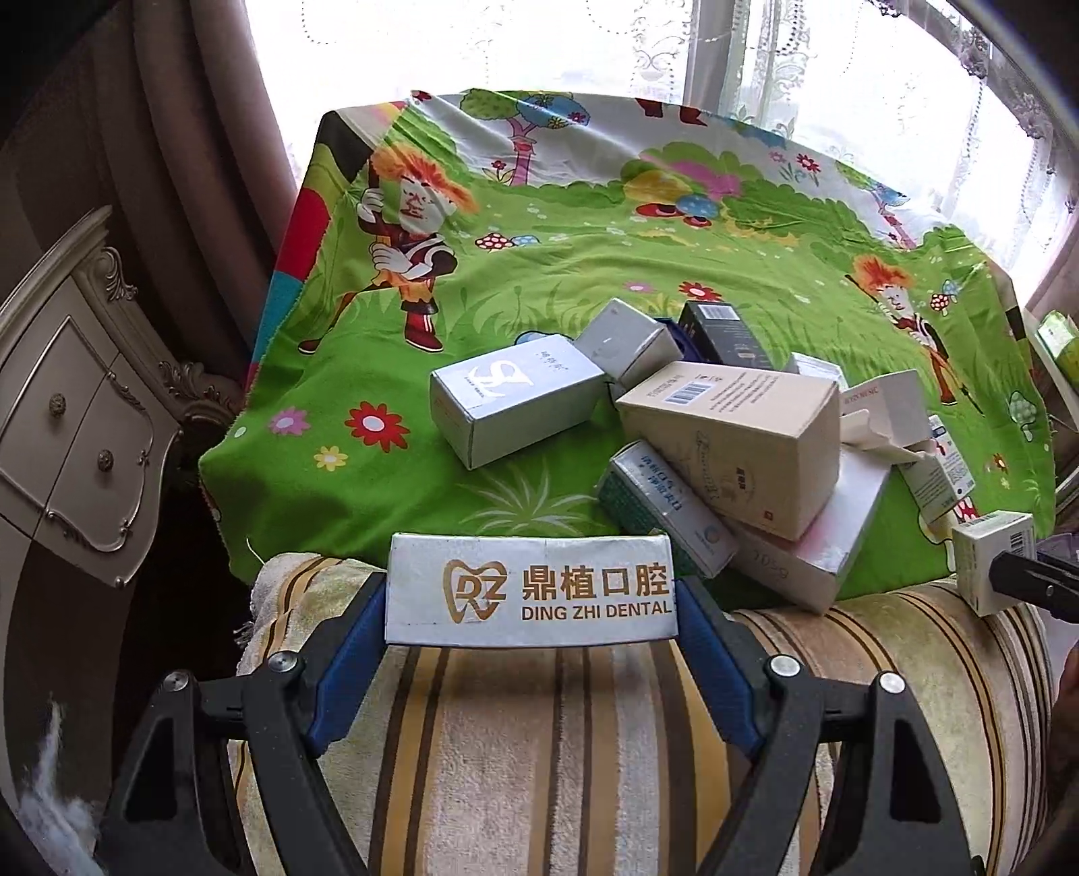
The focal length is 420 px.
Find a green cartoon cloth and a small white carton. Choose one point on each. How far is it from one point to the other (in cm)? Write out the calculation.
Green cartoon cloth: at (492, 220), depth ≈ 37.5 cm
Small white carton: at (455, 591), depth ≈ 10.3 cm
Offset in the image plane ≈ 28.7 cm
Depth offset = 37.5 − 10.3 = 27.2 cm
Straight-line distance = √(offset in the image plane² + depth offset²) = √(28.7² + 27.2²) = 39.5 cm
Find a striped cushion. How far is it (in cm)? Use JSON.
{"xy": [571, 759], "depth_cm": 9.3}
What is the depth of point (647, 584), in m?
0.11
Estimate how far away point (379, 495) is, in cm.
19.4
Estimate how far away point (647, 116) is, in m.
0.41
